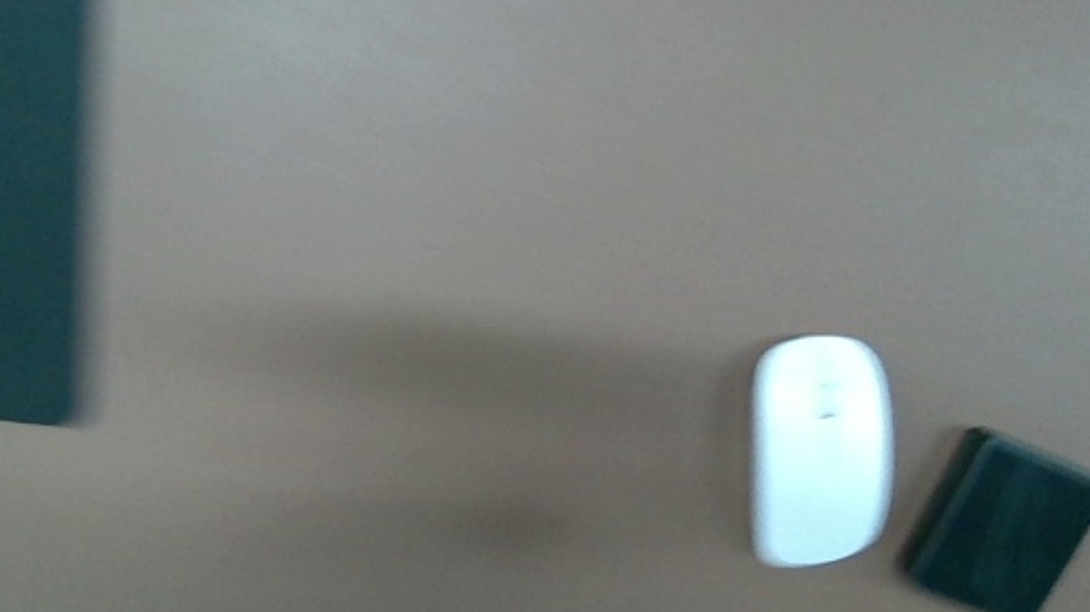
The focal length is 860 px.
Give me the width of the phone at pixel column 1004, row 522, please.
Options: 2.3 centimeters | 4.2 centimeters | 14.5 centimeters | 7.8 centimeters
7.8 centimeters
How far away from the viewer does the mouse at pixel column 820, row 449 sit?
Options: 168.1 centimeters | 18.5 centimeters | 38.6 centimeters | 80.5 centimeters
38.6 centimeters
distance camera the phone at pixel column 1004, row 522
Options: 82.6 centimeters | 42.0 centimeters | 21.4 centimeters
42.0 centimeters
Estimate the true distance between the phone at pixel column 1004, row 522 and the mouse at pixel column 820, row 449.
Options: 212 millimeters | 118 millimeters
118 millimeters
